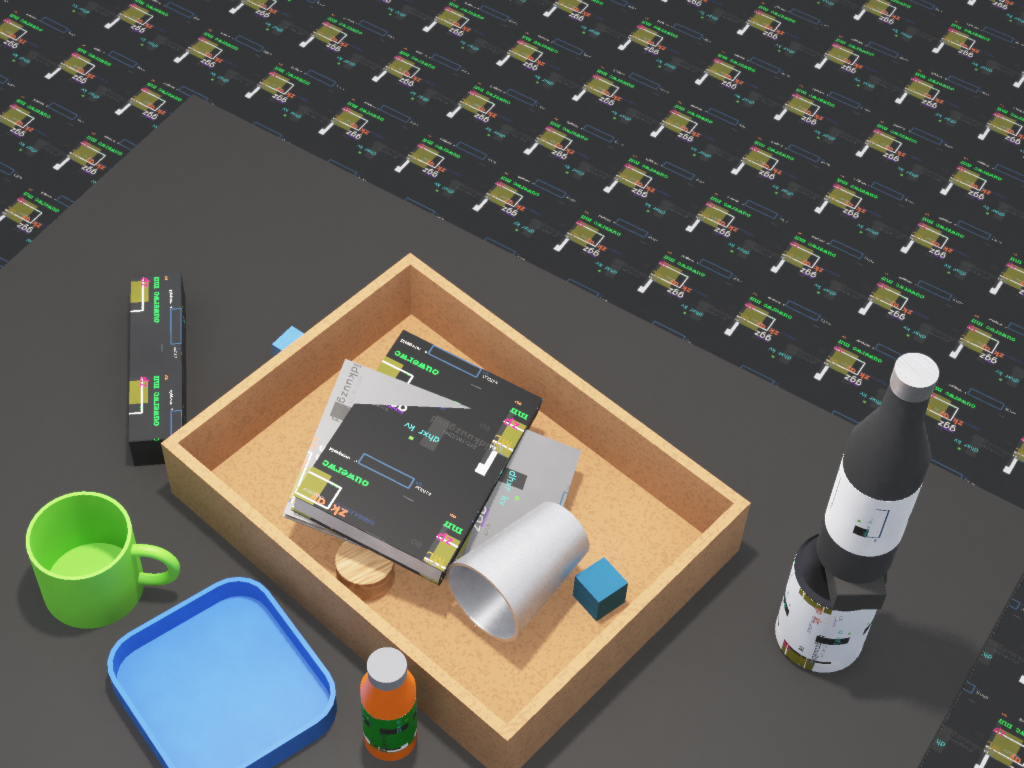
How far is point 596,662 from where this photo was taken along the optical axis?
1.42 metres

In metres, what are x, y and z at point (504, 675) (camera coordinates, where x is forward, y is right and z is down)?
(1.470, -0.006, 0.240)

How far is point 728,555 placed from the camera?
1537 millimetres

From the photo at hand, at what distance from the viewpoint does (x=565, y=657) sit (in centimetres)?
148.2

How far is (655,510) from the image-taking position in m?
1.57

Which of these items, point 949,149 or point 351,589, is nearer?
point 351,589

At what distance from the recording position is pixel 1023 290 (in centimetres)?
296.0

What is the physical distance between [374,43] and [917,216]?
1.03m

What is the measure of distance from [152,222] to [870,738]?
33.37 inches

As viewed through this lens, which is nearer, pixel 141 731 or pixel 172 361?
pixel 141 731

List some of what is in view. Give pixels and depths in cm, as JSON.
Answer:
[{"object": "mug", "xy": [85, 549], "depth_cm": 153.0}, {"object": "cylinder", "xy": [364, 571], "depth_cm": 149.4}]

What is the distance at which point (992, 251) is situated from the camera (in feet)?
9.88

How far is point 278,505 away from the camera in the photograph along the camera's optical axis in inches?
61.60

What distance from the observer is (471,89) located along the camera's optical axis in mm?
3211

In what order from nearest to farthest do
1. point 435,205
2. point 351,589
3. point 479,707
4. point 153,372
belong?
point 479,707, point 351,589, point 153,372, point 435,205

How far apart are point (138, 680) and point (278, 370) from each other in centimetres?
29.6

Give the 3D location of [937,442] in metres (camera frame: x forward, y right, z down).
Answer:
(2.765, 0.659, 0.091)

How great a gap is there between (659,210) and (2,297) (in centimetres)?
154.7
